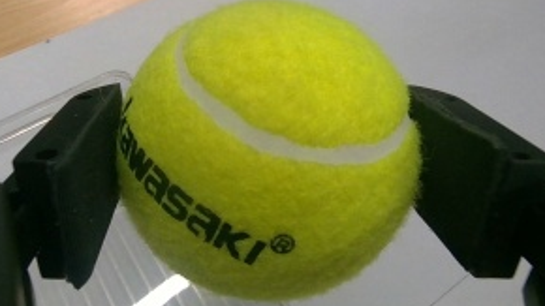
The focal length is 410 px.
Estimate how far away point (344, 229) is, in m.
0.081
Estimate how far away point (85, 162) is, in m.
0.085
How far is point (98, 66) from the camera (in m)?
0.297
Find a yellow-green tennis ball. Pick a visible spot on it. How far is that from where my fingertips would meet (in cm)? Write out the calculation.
Where the fingertips would meet: pixel (253, 130), depth: about 10.8 cm
Yellow-green tennis ball: pixel (269, 151), depth: about 7.9 cm
Ahead = object depth - fingertip depth = 7.9 - 10.8 = -2.9 cm
Right of the fingertips: about 0.2 cm
Down from the fingertips: about 0.5 cm
Distance = sqrt(ahead^2 + right^2 + down^2) = sqrt((-2.9)^2 + 0.2^2 + 0.5^2) = 2.9 cm
